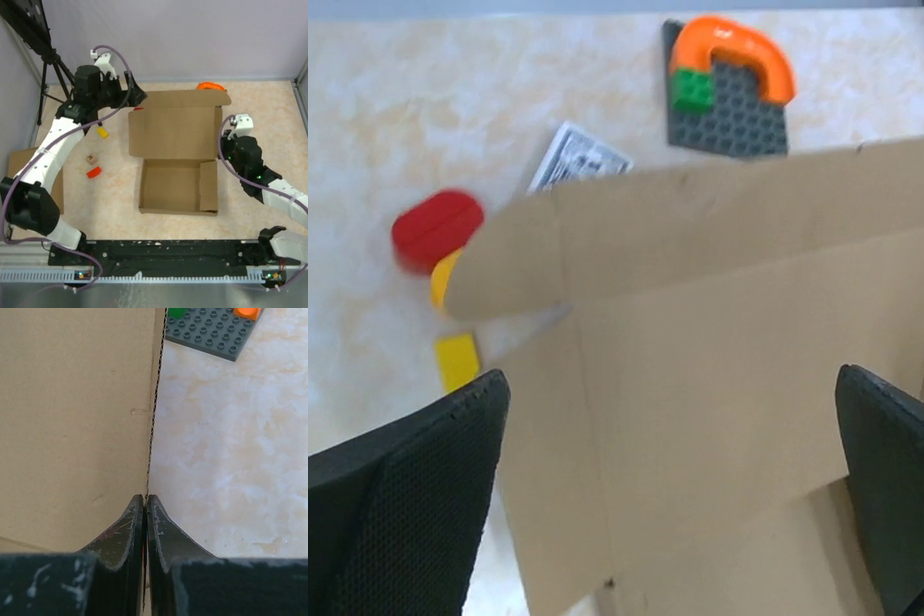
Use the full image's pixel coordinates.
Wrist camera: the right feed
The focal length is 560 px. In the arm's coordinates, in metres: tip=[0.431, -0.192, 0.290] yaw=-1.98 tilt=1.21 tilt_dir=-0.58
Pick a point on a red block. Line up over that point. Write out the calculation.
Red block: at (436, 230)
Spot straight below the gripper: (559, 426)
Offset right in the image ≈ -0.068 m
Offset up in the image ≈ 0.133 m
Image right, in the arm's axes = (cos(yaw), sin(yaw)) = (cos(-1.98), sin(-1.98)) = (-0.398, -0.917)
Image up, in the arm's axes = (-sin(yaw), cos(yaw)) = (0.917, -0.398)
Move = offset right × image right + offset up × image up = -0.068 × (-0.398, -0.917) + 0.133 × (0.917, -0.398) = (0.149, 0.009) m
Goal = tip + move = (0.431, -0.192) + (0.149, 0.009) = (0.580, -0.183) m
Distance to move = √(0.149² + 0.009²) = 0.149 m
Lined up already (within 0.02 m)? 0.149 ≥ 0.02, so no
